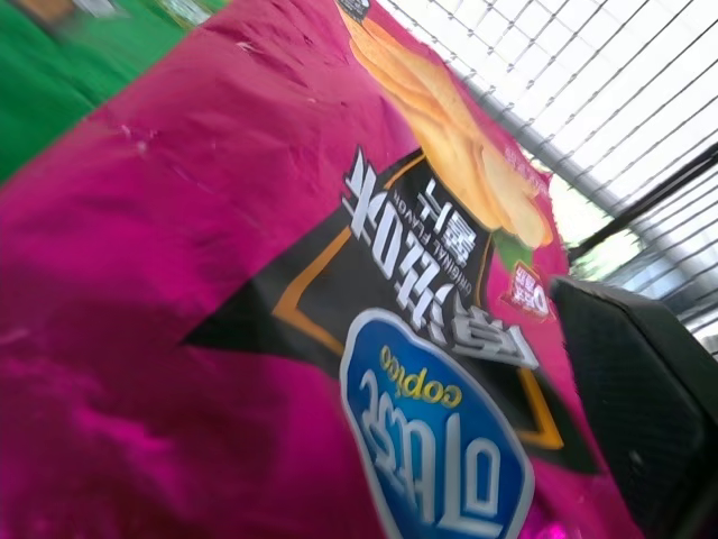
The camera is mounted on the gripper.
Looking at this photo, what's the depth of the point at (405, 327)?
Roughly 98 mm
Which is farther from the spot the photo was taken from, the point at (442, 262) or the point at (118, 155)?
The point at (442, 262)
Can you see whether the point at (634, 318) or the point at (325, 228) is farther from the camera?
The point at (325, 228)
